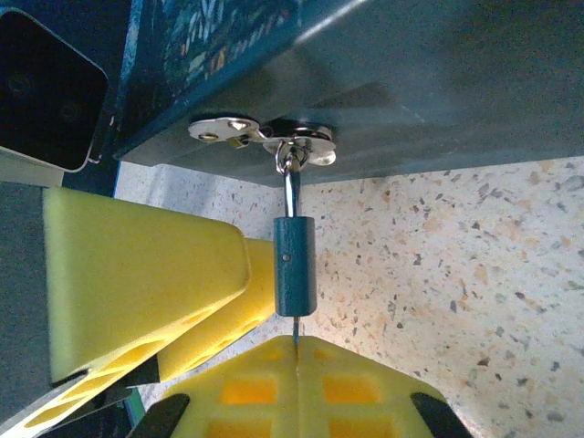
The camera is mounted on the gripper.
- I want to know how far the spot at x=565, y=334 is from the camera. In inches, please. Format: JSON
- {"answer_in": 3.1}
- I want to know how far the teal padlock at pixel x=294, y=265 is from the camera. In inches, please. Format: JSON
- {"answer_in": 3.4}
- I want to know how far the thin key at pixel x=296, y=334 is from the camera. In inches, please. Format: JSON
- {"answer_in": 3.6}
